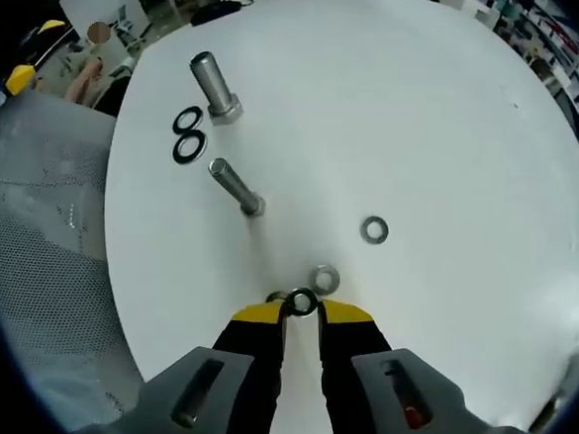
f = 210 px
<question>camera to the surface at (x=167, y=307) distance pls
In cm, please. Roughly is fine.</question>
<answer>Around 13 centimetres.</answer>
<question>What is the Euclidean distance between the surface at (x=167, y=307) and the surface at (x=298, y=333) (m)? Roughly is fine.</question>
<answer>Around 0.10 metres.</answer>
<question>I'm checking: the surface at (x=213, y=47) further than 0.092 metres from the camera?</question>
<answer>Yes.</answer>
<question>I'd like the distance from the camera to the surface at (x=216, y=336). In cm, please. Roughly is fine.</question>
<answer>Around 12 centimetres.</answer>
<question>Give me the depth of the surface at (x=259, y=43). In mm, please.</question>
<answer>Around 201 millimetres.</answer>
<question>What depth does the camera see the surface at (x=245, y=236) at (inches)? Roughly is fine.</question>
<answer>Around 5 inches.</answer>
